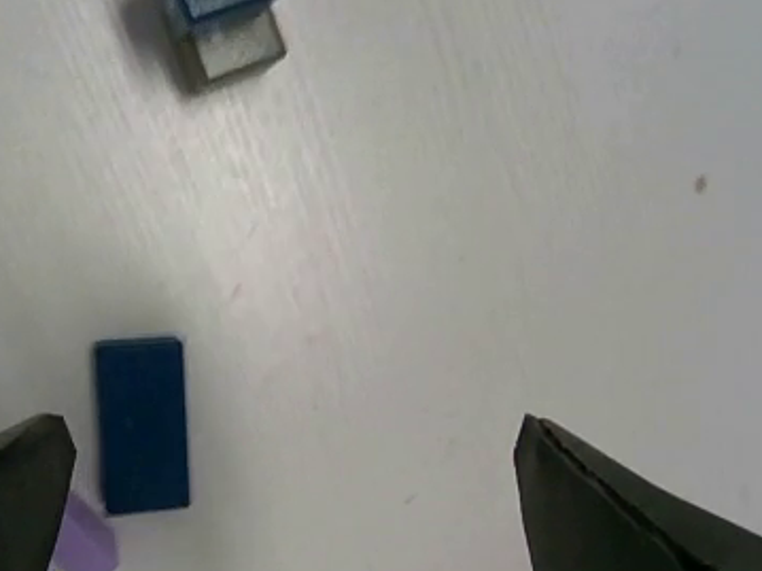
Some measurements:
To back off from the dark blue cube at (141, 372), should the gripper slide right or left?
right
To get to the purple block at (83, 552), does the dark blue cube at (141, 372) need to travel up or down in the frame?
down
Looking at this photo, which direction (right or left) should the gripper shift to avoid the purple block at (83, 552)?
right
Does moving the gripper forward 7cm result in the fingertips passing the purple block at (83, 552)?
yes
